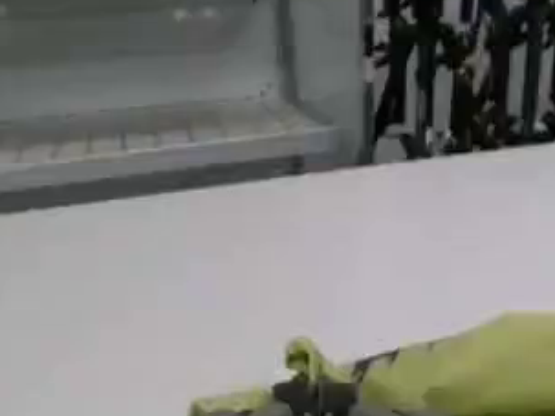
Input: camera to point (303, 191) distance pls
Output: 541 mm.
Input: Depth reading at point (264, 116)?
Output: 1196 mm.
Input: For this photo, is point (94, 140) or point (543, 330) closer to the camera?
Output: Point (543, 330).
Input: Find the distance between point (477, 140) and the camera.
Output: 1188 mm.
